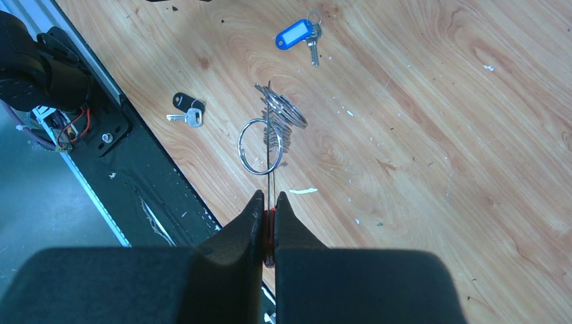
[request] Checking: how far is point <78, 121> from point <195, 182>? Report lengths in inches.
[reply] 7.7 in
[request] how far away is point <369, 221> from the camera in this shot
Report lengths in inches.
[reply] 13.1 in
[request] Let me know the depth of point <218, 99>. Report lengths in inches.
[reply] 14.7 in
[request] What's the z-distance of point <78, 121> from the camera? Report lengths in inches.
[reply] 15.9 in
[request] Not the pixel distance, the real one: how far is point <549, 90> from point <369, 221>? Report lengths in inches.
[reply] 9.0 in
[request] Estimate depth: point <195, 182>. Report lengths in inches.
[reply] 14.9 in
[request] Which is at a greater distance from the camera, point <52, 175> or point <549, 90>?
[reply] Point <52, 175>
